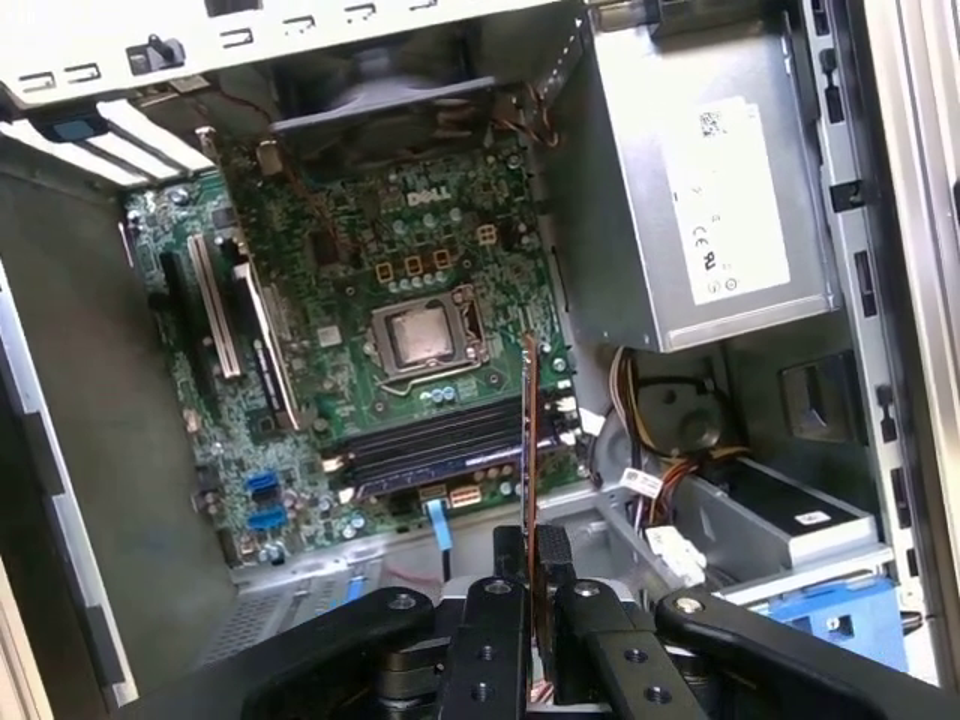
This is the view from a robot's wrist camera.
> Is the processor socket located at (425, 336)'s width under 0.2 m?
yep
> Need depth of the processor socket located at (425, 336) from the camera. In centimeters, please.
37.1
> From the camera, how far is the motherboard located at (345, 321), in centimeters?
37.2
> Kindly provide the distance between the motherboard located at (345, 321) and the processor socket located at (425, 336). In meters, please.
0.051
